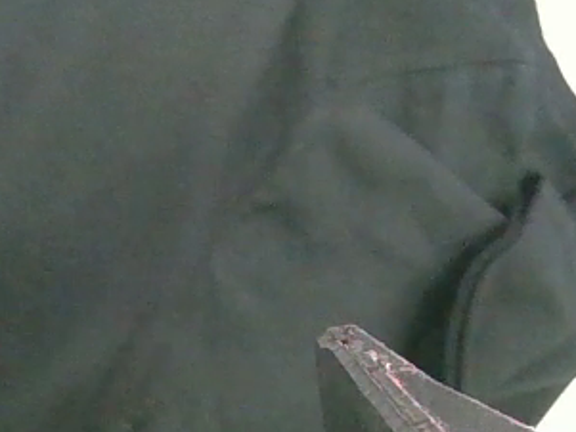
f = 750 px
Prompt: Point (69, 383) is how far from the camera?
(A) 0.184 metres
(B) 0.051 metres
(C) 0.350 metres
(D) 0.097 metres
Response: A

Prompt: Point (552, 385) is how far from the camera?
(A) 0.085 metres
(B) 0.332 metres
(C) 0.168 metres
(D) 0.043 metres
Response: B

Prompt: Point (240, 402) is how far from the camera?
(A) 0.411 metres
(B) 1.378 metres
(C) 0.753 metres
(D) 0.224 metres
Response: D

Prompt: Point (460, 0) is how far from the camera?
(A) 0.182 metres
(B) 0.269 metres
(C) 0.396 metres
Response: B

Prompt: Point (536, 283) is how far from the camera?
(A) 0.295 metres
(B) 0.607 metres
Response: A

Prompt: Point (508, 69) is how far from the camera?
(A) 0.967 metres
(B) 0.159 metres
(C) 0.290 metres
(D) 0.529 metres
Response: C

